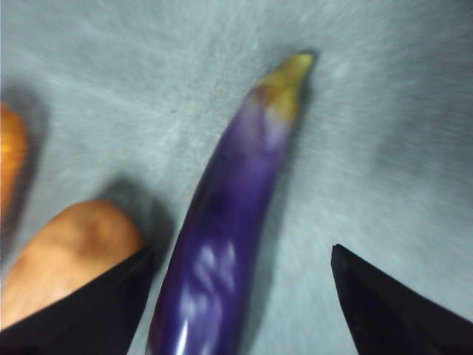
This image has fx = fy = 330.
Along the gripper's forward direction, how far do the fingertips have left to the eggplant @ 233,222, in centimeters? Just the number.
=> 2.3
